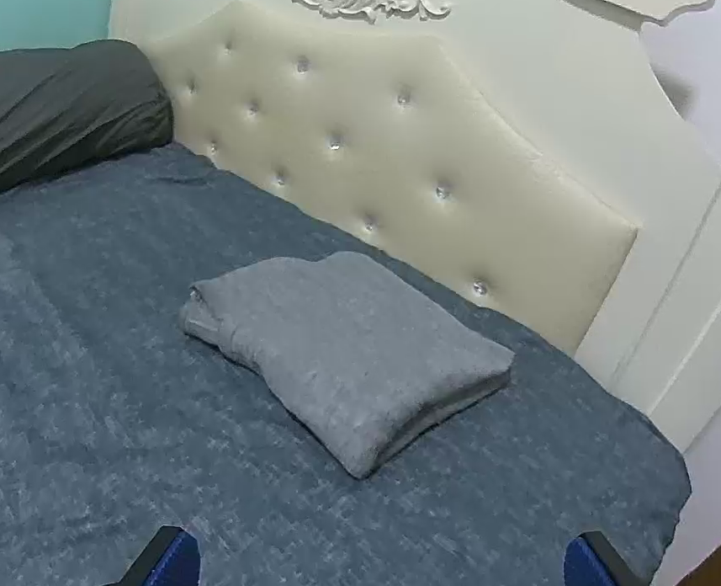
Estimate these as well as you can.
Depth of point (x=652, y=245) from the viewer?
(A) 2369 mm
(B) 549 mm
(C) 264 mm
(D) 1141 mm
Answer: (B) 549 mm
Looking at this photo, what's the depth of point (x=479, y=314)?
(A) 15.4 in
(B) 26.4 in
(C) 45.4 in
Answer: (B) 26.4 in
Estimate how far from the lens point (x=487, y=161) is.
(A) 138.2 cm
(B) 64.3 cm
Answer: (B) 64.3 cm
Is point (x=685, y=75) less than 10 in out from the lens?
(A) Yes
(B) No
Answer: (B) No
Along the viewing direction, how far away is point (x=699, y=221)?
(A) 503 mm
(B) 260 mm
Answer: (A) 503 mm
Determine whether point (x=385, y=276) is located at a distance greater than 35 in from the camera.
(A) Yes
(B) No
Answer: (B) No
